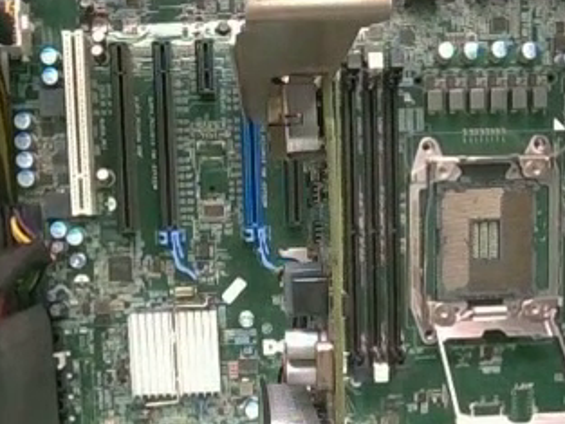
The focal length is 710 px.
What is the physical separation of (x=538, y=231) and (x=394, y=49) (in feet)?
0.38

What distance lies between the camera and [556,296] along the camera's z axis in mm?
363

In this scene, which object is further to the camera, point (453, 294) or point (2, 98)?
point (453, 294)

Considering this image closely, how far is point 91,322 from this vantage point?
348 millimetres

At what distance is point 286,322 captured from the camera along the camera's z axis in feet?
1.16

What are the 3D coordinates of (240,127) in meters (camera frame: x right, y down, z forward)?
(-0.021, -0.041, 0.353)

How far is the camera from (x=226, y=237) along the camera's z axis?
35.3cm

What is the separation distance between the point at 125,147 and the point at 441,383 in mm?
199

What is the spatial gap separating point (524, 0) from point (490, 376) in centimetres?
18.9

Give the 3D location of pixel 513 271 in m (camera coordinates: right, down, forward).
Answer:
(0.117, 0.031, 0.361)

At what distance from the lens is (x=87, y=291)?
348 millimetres

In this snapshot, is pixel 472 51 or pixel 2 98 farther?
pixel 472 51

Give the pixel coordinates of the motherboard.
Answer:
[190,195]

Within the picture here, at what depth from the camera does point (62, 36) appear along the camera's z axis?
1.098ft

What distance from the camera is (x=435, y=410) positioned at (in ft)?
1.19

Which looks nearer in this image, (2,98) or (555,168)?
(2,98)

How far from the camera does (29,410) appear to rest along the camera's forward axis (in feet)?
0.93

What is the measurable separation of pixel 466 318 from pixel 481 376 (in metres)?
0.03
